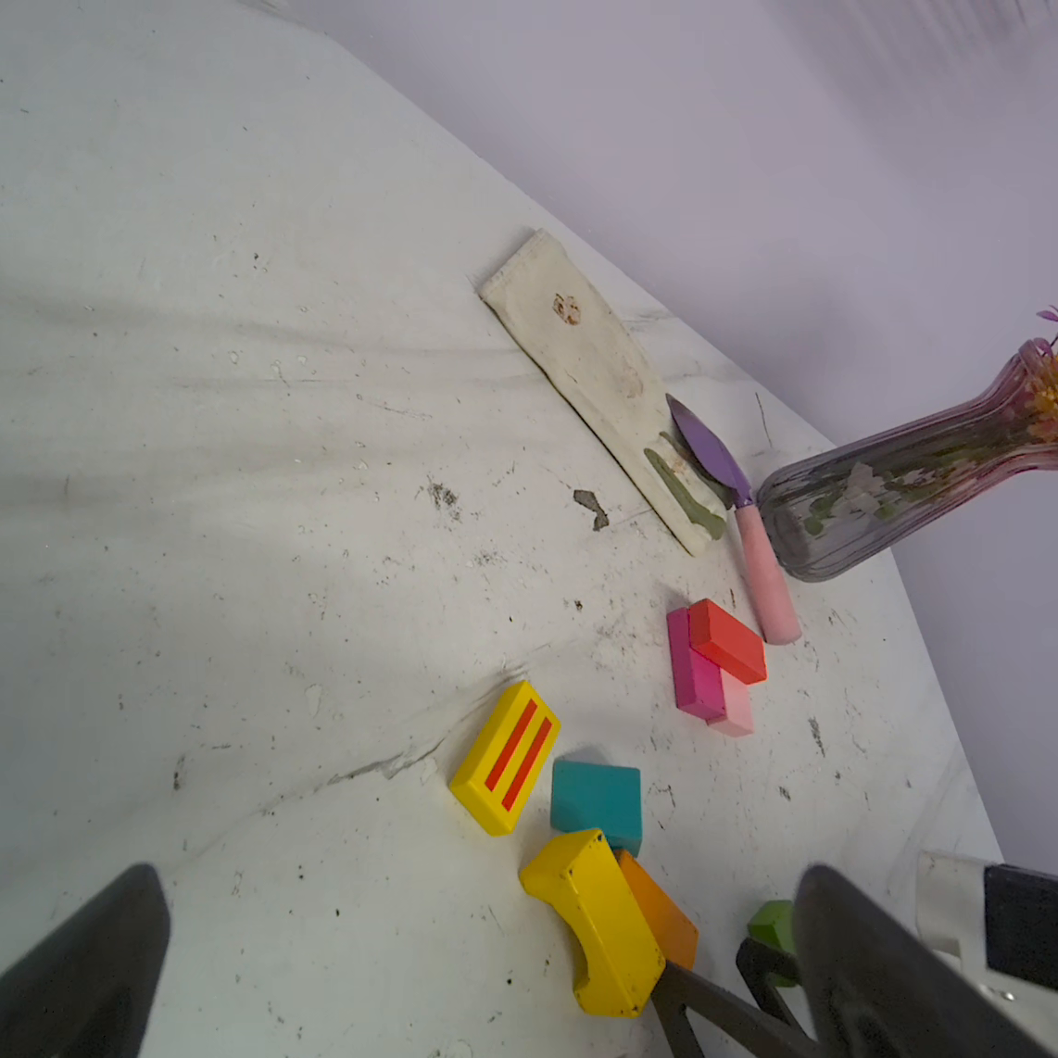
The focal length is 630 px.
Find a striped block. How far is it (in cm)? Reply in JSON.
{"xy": [498, 774], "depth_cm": 26.0}
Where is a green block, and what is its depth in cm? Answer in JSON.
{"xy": [771, 924], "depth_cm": 33.7}
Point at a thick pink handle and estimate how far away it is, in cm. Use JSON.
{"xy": [771, 599], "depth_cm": 47.7}
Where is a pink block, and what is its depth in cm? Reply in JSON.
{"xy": [697, 673], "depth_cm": 38.2}
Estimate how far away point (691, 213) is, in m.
0.561
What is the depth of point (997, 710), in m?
0.735
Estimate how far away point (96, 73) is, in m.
0.286
